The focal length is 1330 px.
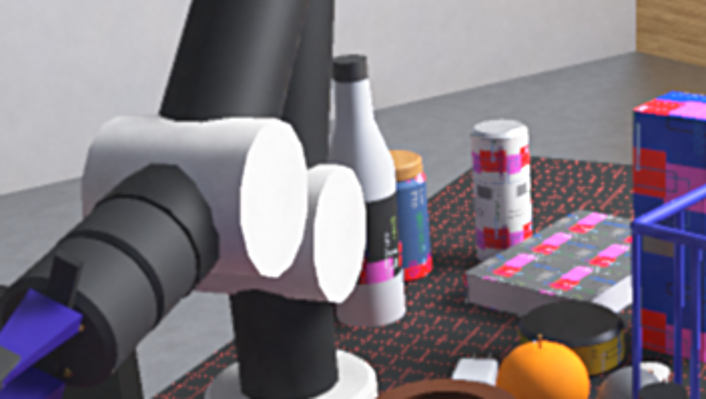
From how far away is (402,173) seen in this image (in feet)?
3.97

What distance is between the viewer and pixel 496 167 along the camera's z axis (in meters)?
1.23

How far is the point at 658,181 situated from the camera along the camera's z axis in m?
1.02

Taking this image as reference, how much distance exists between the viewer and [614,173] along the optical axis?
1.50m

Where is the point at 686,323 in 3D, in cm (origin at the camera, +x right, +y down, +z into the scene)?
(26.5, 9.9, 103.7)

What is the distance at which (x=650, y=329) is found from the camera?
3.486ft

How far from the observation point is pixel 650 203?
1.03 meters

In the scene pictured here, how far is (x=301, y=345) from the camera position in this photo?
0.95 meters

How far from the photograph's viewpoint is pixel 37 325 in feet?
2.21

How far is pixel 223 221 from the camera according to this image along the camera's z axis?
784mm
